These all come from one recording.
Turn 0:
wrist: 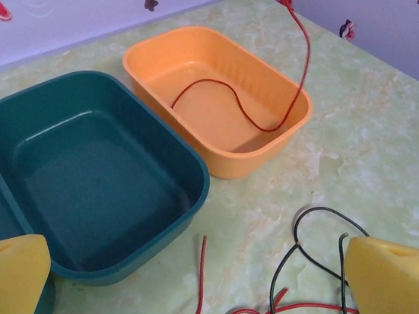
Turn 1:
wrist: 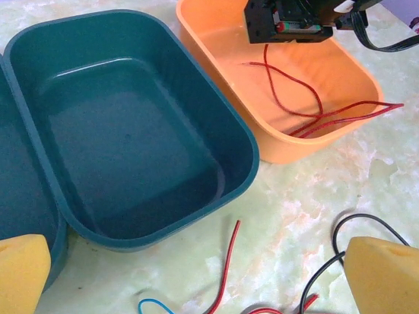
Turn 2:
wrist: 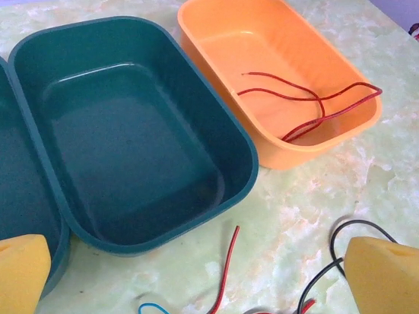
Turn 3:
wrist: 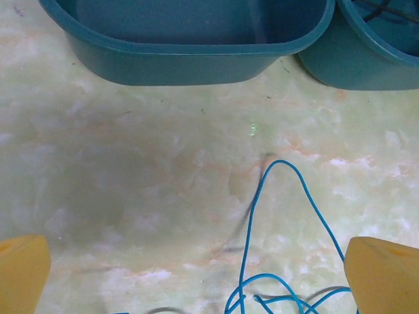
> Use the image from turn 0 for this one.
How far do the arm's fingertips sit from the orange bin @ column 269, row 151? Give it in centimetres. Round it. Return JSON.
{"estimate_cm": 25}
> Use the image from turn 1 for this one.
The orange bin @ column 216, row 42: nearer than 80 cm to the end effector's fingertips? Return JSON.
{"estimate": true}
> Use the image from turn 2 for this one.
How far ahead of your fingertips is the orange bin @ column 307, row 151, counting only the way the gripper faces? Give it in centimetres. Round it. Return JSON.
{"estimate_cm": 16}
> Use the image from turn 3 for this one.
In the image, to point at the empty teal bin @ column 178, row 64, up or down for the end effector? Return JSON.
{"estimate": "up"}
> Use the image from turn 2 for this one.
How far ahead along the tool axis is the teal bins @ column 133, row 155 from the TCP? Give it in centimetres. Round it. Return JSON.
{"estimate_cm": 19}
